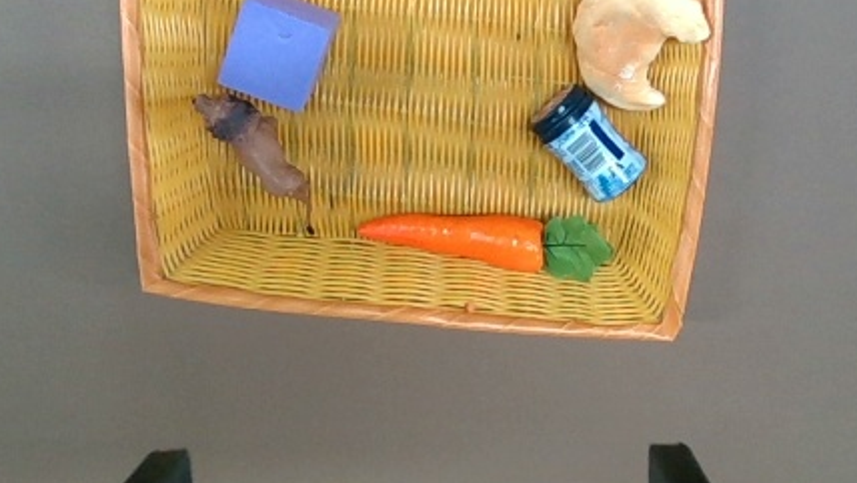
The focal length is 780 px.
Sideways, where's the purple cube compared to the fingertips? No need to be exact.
Left: 4 inches

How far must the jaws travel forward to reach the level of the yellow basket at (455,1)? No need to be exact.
Approximately 16 inches

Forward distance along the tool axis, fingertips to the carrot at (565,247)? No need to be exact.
Approximately 16 inches

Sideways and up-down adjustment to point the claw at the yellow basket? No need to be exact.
Right: 0 inches, then up: 5 inches

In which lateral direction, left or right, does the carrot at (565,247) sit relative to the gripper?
Right

